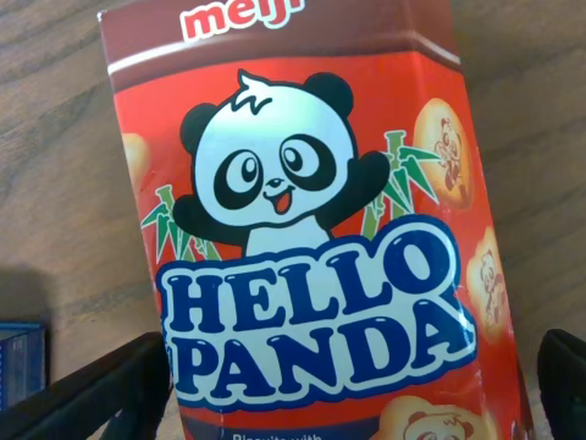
Next target the Hello Panda box located at (x=300, y=142): what gripper-frame move gets the fingertips there? Answer in cm.
left: 0.8, then up: 5.4, then back: 0.1

How far in front of the end effector tip, along its axis, is the blue box located at (x=3, y=347)? Answer in cm. Digits only.
0.9

side-to-side offset of the blue box located at (x=3, y=347) from fingertips
Answer in cm.
left: 9.3

